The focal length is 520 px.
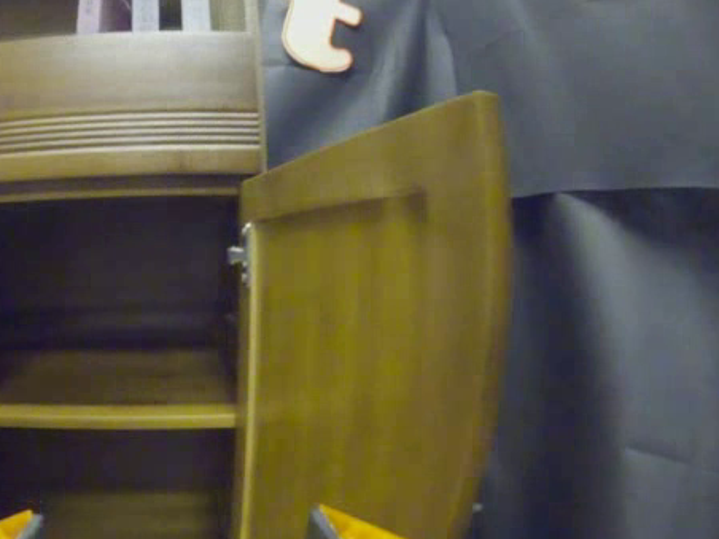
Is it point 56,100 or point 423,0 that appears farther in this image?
point 423,0

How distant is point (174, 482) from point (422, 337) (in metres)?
0.753

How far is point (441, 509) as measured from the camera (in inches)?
6.65

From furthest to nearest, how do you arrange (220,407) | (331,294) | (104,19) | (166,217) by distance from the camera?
(166,217), (104,19), (220,407), (331,294)

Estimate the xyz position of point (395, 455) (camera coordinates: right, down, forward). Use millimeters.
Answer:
(20, 86, 201)

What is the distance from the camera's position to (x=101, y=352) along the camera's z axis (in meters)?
0.595

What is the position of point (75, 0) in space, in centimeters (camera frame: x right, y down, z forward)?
(-43.8, -57.4, 68.7)

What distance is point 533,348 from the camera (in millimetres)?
946

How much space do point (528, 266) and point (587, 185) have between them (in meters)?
0.239

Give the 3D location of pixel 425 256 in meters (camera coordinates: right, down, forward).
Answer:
(0.025, -0.006, 0.192)

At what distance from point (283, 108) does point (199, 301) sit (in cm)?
50.3

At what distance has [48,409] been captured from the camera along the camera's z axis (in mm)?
371

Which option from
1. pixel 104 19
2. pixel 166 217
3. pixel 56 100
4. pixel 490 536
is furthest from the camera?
pixel 490 536

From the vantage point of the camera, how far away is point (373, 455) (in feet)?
0.715

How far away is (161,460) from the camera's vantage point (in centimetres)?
74.4

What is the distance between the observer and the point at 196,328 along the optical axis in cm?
75.6

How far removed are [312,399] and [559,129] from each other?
777 mm

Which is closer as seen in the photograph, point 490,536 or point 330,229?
point 330,229

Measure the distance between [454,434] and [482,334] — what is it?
42mm

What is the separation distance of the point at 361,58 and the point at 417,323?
1.049 m

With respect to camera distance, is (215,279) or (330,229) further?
(215,279)

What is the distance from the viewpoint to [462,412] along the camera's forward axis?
0.547 ft

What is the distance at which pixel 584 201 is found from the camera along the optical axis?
31.52 inches
